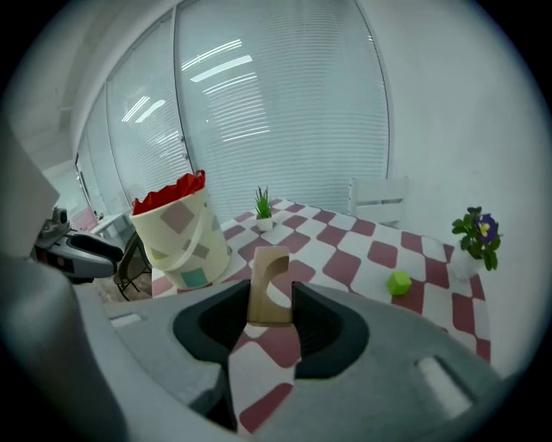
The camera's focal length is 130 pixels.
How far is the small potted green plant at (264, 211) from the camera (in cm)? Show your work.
Physical size ≈ 12.4 cm
Opposite edges: (264, 191), (264, 230)
Size in the image = 230 - 191 = 39 px
Depth = focal length * physical size / size in the image = 130 * 12.4 / 39 = 41.3 cm
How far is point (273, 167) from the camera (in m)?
0.64
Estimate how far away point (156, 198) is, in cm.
25.5
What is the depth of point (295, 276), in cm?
25.1
